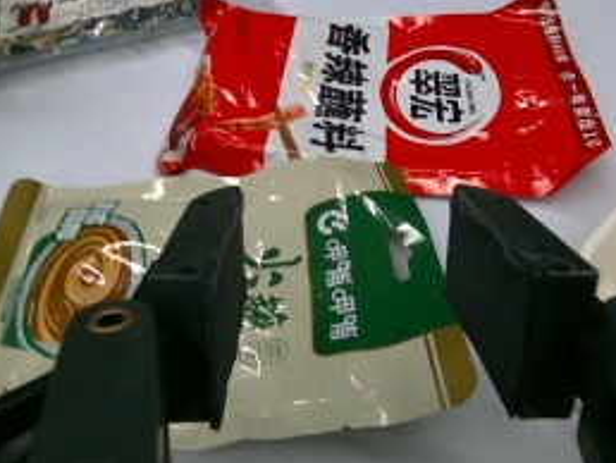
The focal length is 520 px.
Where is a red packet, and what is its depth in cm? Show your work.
Pixel: (450, 94)
Opposite edges: (189, 93), (590, 93)
Size in pixels = 590 - 189 = 401 px
Physical size: about 20.2 cm
Distance from the camera = focal length * physical size / size in pixels = 520 * 20.2 / 401 = 26.2 cm
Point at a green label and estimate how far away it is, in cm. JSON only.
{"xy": [378, 294], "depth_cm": 18.3}
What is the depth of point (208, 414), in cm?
7.8
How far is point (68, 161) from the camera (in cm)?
27.1
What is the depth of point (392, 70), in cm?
30.4
